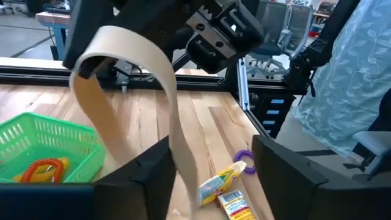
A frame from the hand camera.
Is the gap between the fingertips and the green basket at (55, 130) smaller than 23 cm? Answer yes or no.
no
